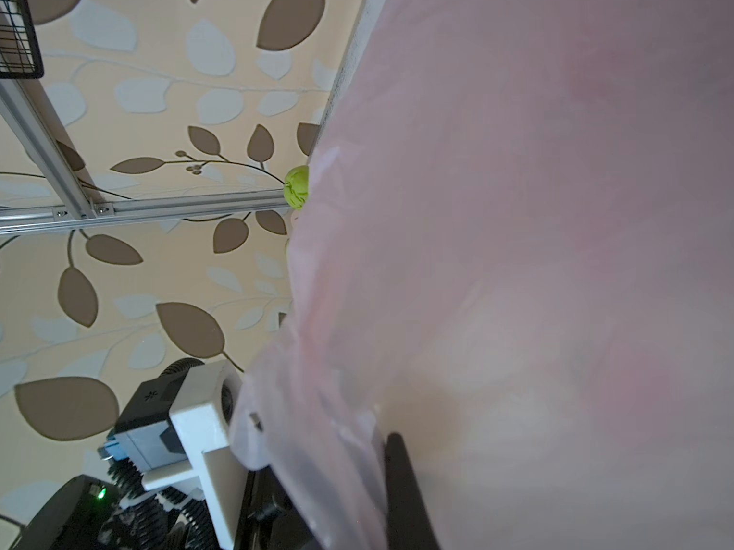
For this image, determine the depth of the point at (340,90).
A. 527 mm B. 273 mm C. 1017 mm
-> A. 527 mm
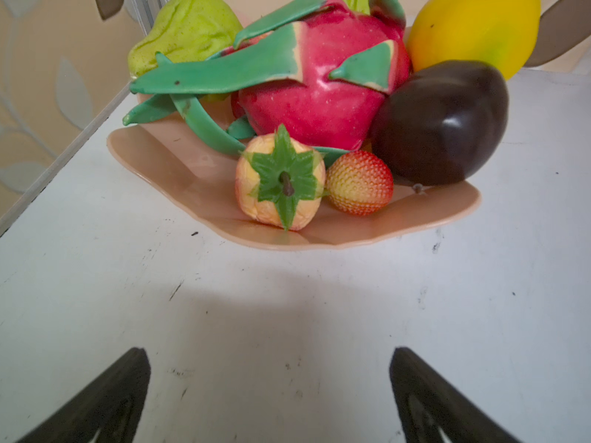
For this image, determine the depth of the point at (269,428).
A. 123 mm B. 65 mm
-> A. 123 mm
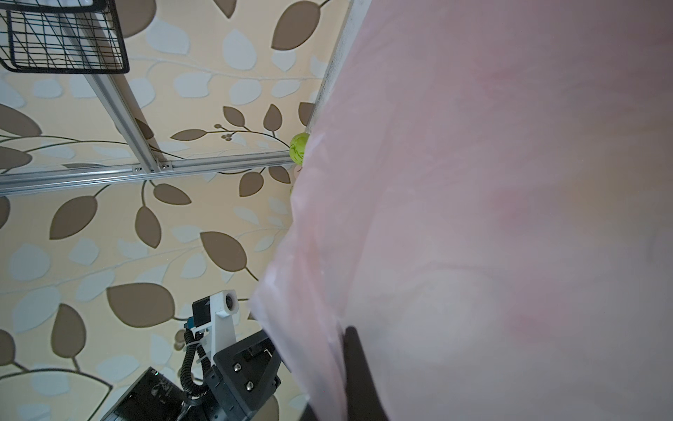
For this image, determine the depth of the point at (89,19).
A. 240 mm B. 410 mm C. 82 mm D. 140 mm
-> A. 240 mm
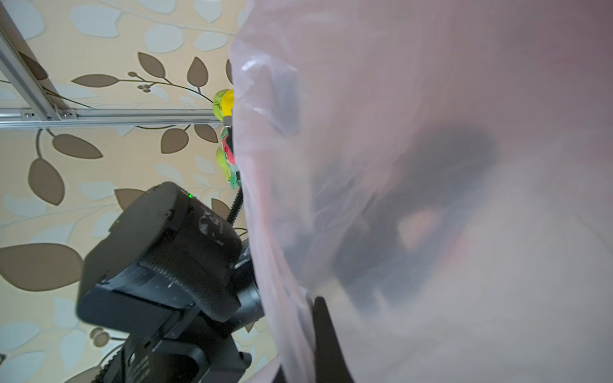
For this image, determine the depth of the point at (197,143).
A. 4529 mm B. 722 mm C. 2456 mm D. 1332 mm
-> B. 722 mm
